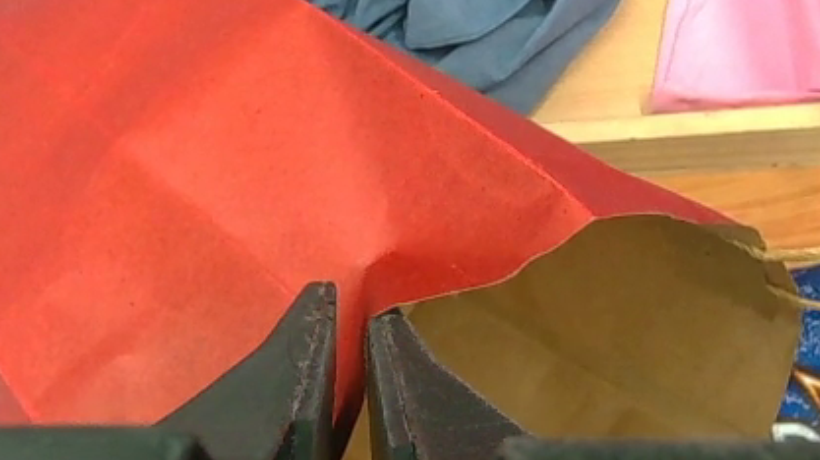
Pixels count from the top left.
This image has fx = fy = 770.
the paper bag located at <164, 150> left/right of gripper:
left
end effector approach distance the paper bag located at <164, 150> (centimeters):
5.9
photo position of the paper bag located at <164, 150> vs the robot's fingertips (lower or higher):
higher
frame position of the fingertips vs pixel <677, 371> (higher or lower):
higher
